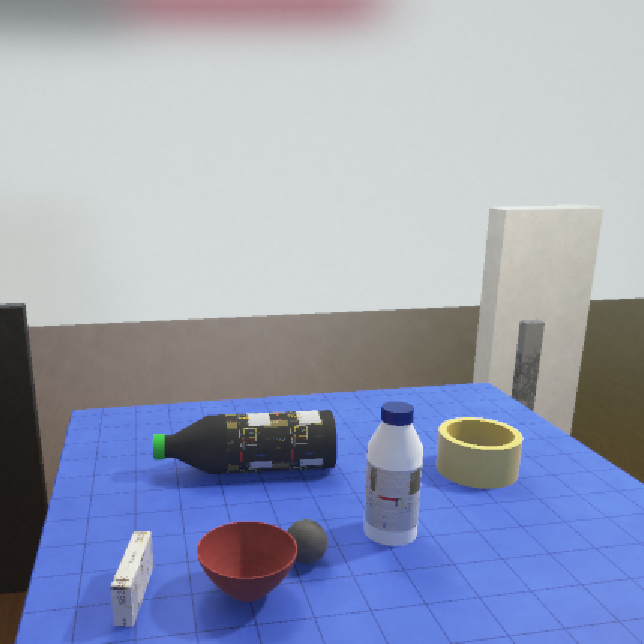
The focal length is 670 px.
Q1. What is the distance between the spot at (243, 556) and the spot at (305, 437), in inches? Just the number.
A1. 8

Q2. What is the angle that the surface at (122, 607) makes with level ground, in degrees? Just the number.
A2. 90

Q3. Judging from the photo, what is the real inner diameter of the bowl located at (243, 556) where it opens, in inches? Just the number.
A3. 3

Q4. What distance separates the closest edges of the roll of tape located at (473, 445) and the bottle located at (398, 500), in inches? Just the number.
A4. 4

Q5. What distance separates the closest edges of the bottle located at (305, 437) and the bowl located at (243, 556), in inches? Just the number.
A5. 6

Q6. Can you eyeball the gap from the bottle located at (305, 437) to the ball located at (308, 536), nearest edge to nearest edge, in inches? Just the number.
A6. 5

